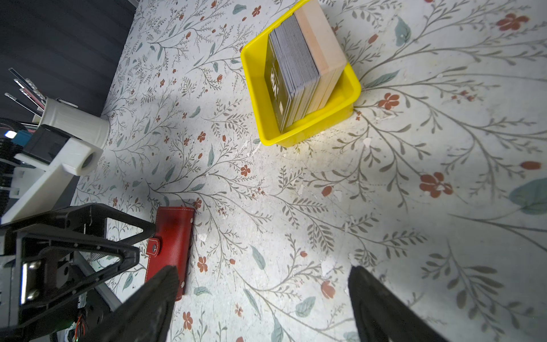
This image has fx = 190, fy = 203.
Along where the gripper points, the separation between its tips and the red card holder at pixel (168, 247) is 4.5 inches.
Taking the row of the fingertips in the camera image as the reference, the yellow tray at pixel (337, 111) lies above it.
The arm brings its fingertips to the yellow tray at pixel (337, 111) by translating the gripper 2.2 inches right, 2.2 inches up and 3.8 inches forward.
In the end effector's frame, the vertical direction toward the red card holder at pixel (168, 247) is down.
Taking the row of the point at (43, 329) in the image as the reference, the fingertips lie above it.
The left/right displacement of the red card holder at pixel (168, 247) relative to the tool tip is 5.0 inches left.
